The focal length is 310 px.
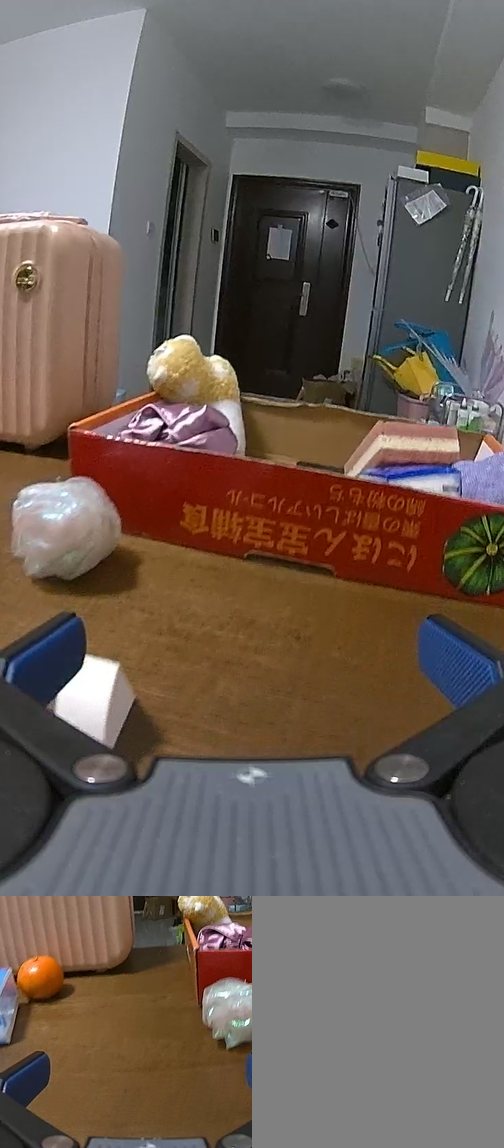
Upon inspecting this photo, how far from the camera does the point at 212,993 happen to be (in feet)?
0.89

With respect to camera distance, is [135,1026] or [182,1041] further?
[135,1026]

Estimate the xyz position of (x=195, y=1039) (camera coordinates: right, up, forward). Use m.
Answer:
(0.067, -0.018, 0.295)

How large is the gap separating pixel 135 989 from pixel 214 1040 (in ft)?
0.50

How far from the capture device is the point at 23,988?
1.271ft

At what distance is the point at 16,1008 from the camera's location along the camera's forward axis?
0.38 metres

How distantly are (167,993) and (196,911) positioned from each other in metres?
0.12

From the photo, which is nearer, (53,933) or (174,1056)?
(174,1056)

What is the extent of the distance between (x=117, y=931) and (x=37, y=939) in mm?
120

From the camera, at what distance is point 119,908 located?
0.41 metres

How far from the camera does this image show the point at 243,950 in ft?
0.99

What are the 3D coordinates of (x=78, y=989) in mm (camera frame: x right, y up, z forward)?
(-66, 44, 427)

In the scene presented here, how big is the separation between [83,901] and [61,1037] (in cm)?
19.7

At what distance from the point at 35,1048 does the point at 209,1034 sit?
177 mm

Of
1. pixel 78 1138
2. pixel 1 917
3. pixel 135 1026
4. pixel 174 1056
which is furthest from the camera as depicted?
pixel 1 917

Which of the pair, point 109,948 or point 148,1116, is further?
point 109,948

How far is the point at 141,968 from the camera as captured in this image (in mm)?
471

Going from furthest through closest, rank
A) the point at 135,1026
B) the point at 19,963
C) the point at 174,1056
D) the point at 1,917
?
the point at 19,963
the point at 1,917
the point at 135,1026
the point at 174,1056

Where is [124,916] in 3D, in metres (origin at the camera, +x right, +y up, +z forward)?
(-0.003, 0.148, 0.418)

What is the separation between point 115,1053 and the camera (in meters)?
0.29

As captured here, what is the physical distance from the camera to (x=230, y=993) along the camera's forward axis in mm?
256

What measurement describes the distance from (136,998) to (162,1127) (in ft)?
0.67

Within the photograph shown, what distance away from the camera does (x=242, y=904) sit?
1.93 meters
